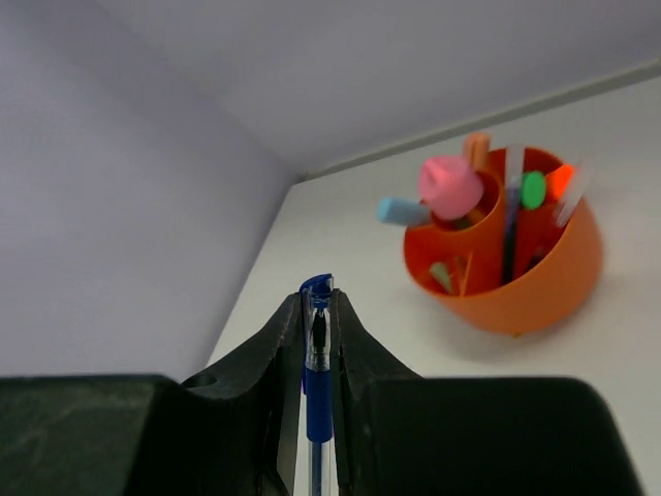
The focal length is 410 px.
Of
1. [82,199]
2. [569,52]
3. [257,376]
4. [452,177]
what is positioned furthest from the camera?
[82,199]

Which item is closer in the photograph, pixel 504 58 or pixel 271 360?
pixel 271 360

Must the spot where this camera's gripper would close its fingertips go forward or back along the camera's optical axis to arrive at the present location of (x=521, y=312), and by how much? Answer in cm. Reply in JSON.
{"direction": "forward", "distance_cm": 15.6}

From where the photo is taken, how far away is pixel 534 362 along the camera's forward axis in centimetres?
33.5

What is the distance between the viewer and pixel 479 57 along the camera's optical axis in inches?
19.73

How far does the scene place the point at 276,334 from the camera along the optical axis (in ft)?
0.337

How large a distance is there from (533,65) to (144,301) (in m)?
0.658

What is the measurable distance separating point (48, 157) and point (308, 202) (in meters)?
0.416

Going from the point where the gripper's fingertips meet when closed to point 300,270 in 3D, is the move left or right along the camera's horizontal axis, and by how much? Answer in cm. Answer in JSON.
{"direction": "left", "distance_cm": 4.7}

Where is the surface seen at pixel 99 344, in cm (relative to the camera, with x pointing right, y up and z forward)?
(-36.0, -14.5, 62.6)

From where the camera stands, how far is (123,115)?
66.1 cm

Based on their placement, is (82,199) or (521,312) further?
(82,199)

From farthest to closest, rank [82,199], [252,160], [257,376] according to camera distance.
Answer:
[252,160], [82,199], [257,376]

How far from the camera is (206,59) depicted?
2.261 ft

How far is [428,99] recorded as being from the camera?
0.590 meters

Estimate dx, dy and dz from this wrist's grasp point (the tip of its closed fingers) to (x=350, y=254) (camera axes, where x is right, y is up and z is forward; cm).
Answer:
(3.1, 1.4, 43.9)

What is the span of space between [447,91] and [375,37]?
12.3 centimetres

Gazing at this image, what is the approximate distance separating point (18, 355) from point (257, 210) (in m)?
0.449

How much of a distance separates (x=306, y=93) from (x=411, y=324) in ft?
1.412

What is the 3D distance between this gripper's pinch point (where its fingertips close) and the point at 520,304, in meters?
0.206

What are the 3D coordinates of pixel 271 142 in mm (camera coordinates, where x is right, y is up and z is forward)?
(-124, 220, 826)

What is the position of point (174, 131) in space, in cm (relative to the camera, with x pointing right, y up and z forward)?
(-27.9, 21.0, 71.5)

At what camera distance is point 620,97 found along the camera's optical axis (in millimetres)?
420

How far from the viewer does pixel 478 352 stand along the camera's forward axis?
373 millimetres

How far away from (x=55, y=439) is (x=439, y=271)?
0.372 meters

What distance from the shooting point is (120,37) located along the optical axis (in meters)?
0.662
